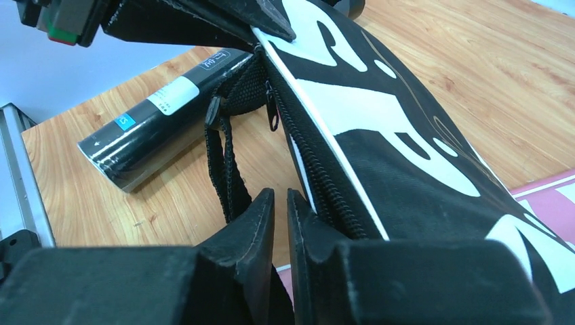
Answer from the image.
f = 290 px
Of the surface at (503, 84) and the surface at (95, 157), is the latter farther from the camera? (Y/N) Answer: N
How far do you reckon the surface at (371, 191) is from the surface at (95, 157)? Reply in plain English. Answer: Straight-line distance, the surface at (371, 191) to the surface at (95, 157): 10.1 in.
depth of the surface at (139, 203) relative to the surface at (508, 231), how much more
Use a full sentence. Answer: The depth gap between the surface at (508, 231) and the farther surface at (139, 203) is 6.6 in.
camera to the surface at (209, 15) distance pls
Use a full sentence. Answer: The distance from the camera to the surface at (209, 15) comes out to 4.4 in.
